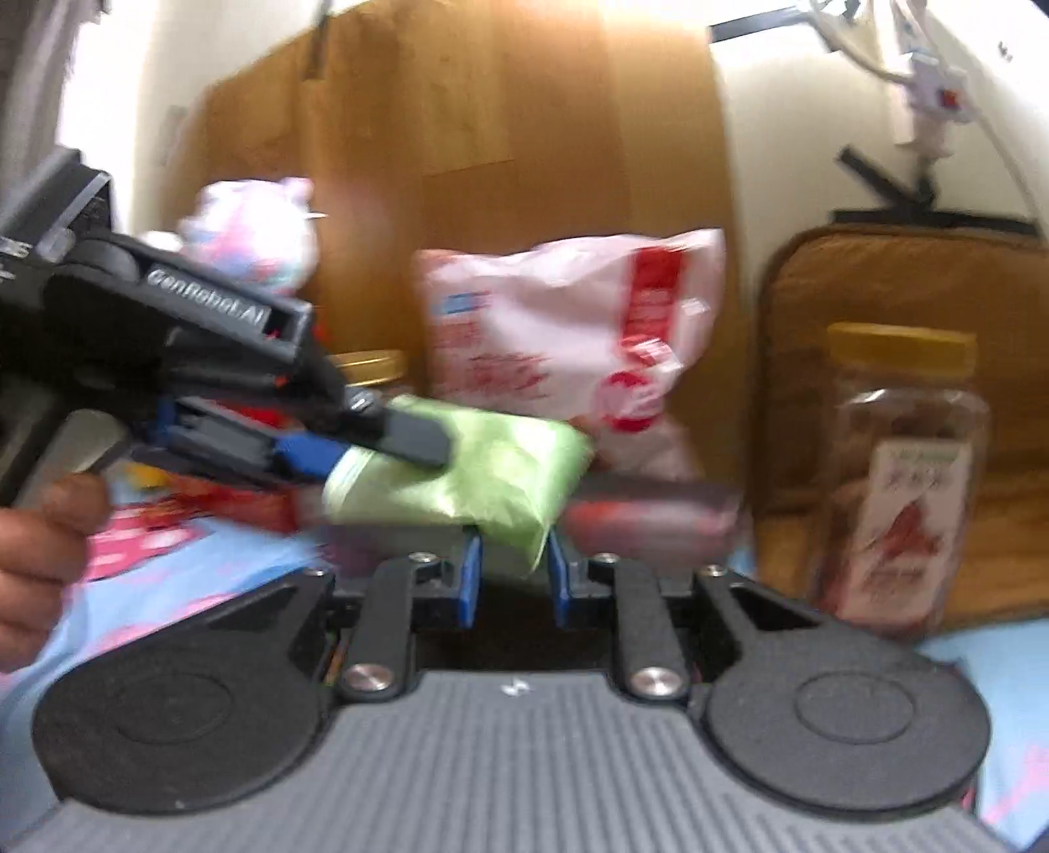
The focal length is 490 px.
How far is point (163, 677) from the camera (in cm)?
4.7
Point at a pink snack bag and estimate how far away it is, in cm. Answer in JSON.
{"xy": [584, 332], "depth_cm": 33.8}
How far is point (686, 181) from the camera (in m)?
0.324
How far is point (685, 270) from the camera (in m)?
0.327
